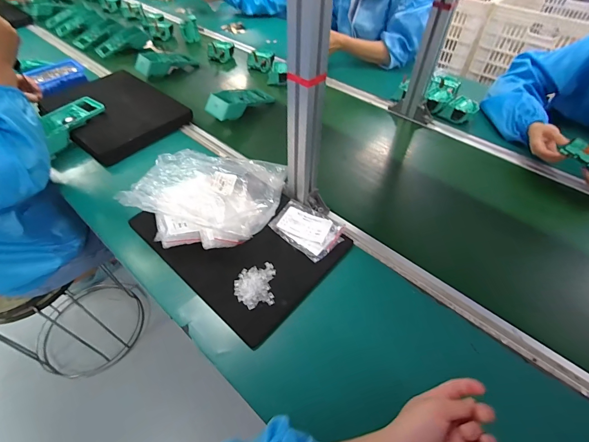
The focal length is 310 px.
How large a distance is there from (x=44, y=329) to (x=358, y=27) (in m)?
1.545

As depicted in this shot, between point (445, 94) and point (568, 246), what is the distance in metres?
0.485

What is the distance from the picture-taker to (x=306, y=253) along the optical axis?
21.14 inches

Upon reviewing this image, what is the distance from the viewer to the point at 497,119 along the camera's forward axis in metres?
0.789

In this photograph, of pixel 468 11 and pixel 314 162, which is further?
pixel 468 11

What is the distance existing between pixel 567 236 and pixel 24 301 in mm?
1245

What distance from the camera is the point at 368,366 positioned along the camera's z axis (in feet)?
1.424

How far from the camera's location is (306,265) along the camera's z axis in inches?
20.66

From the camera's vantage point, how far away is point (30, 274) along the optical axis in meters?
0.744

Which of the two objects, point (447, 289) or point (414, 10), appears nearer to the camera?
point (447, 289)

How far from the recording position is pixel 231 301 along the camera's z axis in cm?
48.8

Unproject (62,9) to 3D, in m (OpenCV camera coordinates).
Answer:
(-0.975, -0.891, 1.307)

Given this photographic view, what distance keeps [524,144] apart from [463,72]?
967 mm

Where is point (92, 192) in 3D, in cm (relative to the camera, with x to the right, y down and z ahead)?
(-42.9, -6.0, 65.8)

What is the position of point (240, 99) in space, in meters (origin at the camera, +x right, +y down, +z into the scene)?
(-0.150, -0.336, 0.860)

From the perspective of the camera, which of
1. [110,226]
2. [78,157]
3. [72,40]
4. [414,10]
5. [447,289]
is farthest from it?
[72,40]

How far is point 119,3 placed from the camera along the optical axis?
136.4cm

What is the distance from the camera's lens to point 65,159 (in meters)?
0.753

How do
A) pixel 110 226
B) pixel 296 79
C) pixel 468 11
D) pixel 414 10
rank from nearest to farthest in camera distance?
pixel 296 79 < pixel 110 226 < pixel 414 10 < pixel 468 11

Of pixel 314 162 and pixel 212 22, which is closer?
pixel 314 162

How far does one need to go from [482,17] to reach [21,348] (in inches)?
86.70

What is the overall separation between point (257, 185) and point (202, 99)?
45.2 cm

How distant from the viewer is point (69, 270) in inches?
32.42
